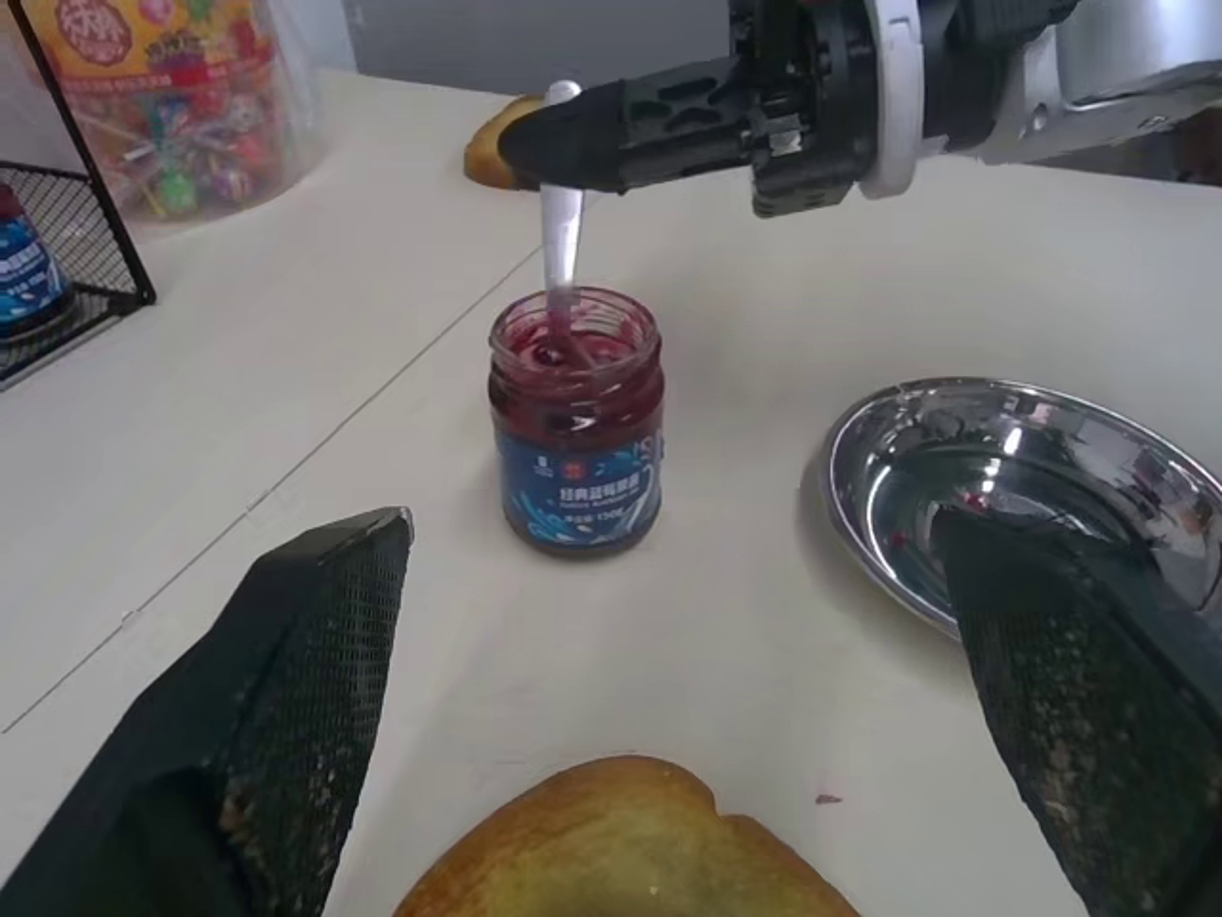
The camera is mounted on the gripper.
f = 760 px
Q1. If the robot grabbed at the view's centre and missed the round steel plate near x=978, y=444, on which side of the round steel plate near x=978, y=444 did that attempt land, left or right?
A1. Left.

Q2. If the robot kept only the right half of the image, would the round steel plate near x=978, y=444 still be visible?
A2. Yes.

